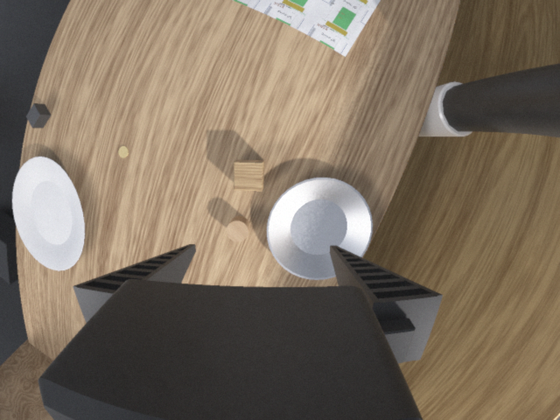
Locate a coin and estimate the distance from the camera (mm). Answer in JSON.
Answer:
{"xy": [123, 151], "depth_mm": 374}

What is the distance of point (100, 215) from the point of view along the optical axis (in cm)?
40.0

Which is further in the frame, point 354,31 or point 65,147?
point 65,147

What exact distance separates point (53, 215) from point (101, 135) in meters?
0.20

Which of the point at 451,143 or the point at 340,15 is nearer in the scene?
the point at 340,15

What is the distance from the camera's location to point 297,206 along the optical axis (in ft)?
1.30

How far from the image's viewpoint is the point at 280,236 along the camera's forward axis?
1.308 feet

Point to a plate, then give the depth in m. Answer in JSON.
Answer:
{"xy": [318, 226], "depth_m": 0.405}

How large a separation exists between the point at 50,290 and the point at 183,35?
1.922ft

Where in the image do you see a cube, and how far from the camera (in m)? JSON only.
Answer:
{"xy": [248, 175], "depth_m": 0.351}

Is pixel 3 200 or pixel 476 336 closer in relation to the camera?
pixel 476 336

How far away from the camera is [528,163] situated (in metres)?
0.40

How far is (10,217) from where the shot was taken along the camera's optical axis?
107.2 cm

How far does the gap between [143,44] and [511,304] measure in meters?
0.77

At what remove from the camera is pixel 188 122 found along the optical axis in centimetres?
36.9

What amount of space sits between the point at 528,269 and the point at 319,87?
0.49m

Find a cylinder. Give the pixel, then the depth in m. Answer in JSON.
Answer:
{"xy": [238, 228], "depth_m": 0.380}

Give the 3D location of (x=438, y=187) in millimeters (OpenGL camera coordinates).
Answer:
(478, 67, -722)

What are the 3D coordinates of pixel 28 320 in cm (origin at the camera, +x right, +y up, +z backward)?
(-67.7, -29.8, -46.5)

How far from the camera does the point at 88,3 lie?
0.999ft

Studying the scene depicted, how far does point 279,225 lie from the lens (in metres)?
0.39
